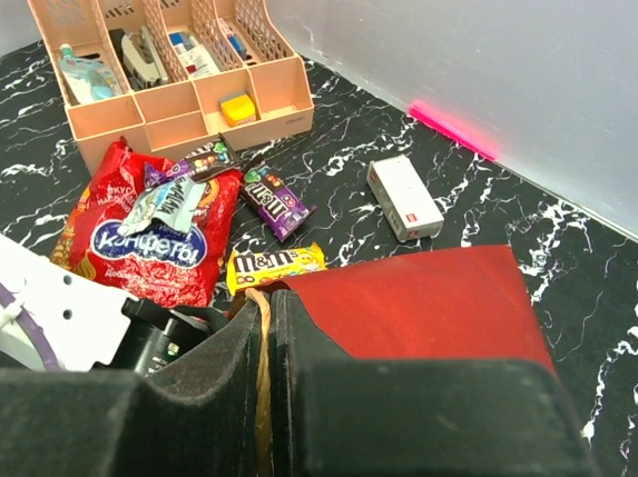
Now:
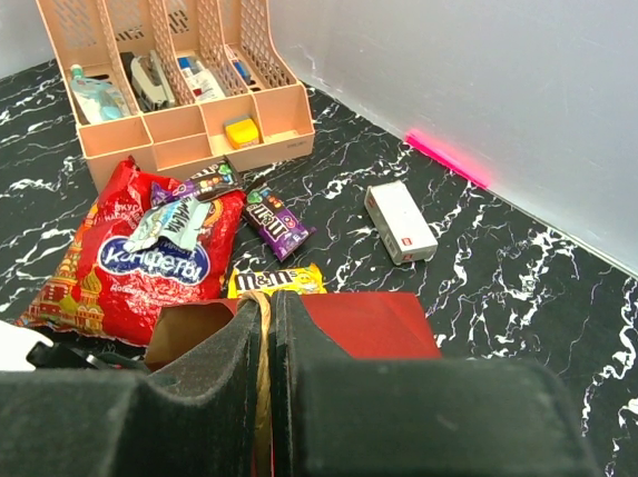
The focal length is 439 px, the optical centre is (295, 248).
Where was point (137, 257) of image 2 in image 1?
[131, 241]
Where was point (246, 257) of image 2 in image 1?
[245, 238]
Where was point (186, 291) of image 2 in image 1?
[183, 275]
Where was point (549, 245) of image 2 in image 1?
[560, 217]
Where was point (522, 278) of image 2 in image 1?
[533, 253]
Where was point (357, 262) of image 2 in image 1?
[361, 241]
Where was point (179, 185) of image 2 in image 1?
[173, 165]
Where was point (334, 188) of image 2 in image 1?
[335, 164]
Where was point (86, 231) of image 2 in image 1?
[78, 216]
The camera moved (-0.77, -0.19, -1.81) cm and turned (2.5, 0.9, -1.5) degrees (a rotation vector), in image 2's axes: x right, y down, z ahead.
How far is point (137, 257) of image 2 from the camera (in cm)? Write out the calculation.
Same point in image 1: (131, 241)
Lens distortion: small
Corrected for the turn = (131, 241) rotated by (-2.5, -0.9, 1.5) degrees = (123, 256)
Parallax in x = 123 - 137 = -14 px
Pixels from centre = 123 - 295 = -172 px
Depth = (focal length × move right - pixels from centre × move ahead) / parallax = (439 × (-0.77) - (-172) × (-1.81)) / (-14) = (-338.03 - 311.32) / (-14) = -649.35 / (-14) = 46.4 cm
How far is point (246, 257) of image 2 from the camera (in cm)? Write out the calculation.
Same point in image 1: (245, 238)
Lens distortion: small
Corrected for the turn = (245, 238) rotated by (-2.5, -0.9, 1.5) degrees = (238, 256)
Parallax in x = 238 - 246 = -8 px, too small to triangulate
Depth by eye ≈ 56.9 cm
